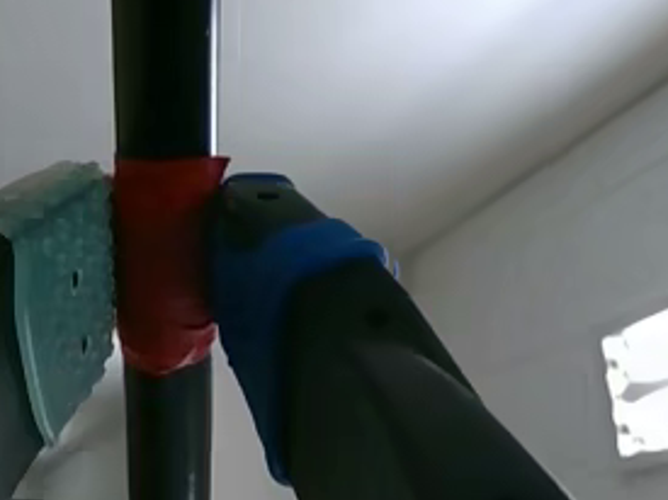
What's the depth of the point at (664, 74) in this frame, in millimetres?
2252 millimetres
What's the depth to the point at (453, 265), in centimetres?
307.5 centimetres
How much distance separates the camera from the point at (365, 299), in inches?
3.7 inches
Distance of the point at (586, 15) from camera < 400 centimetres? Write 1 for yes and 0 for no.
1
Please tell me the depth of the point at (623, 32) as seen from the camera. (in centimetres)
209.4 centimetres
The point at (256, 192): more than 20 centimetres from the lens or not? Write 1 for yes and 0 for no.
0
